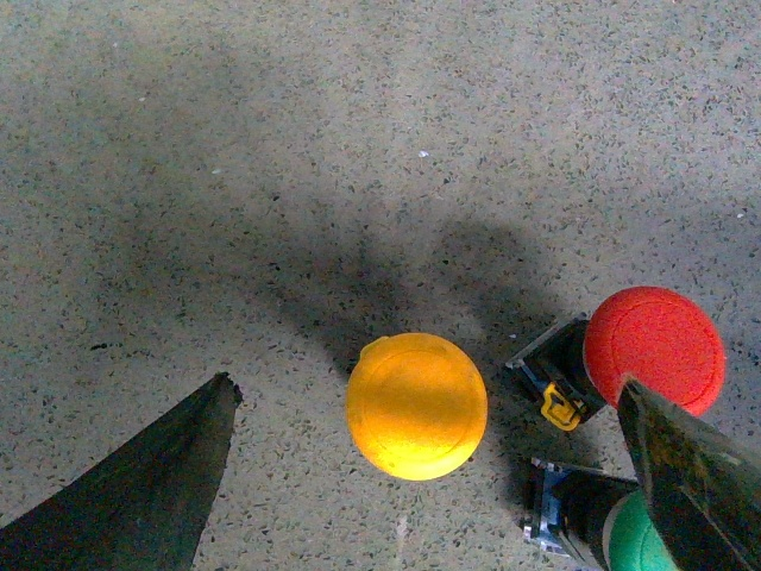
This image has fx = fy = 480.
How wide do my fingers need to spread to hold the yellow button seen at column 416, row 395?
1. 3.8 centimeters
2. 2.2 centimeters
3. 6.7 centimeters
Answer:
1
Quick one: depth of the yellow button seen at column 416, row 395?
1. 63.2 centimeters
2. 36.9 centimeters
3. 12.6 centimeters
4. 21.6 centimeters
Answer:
3
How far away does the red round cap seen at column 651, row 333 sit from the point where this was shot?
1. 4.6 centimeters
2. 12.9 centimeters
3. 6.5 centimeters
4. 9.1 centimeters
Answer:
2
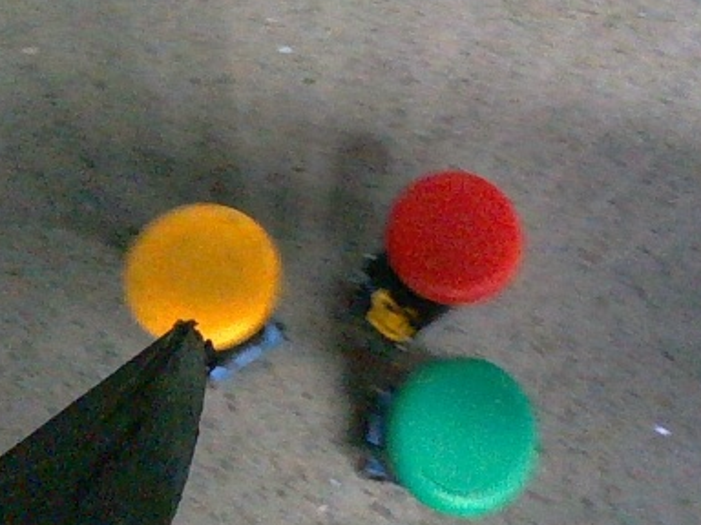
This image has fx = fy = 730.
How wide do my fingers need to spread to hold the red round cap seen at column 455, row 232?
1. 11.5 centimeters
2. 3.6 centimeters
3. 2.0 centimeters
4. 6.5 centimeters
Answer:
2
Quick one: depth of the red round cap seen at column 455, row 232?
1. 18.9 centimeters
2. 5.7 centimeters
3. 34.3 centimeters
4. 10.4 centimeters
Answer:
1
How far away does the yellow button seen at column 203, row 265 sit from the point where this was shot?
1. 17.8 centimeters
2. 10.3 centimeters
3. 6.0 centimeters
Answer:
1
